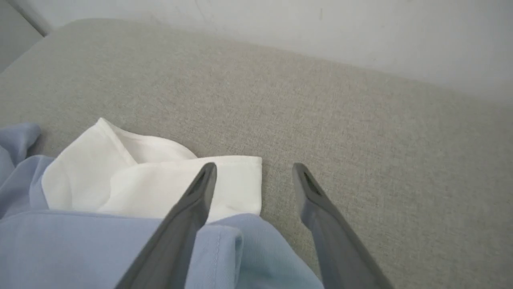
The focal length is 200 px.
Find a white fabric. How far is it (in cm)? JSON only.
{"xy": [160, 176], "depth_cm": 17.3}
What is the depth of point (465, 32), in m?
0.287
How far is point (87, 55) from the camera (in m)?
0.310
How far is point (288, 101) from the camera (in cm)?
23.7
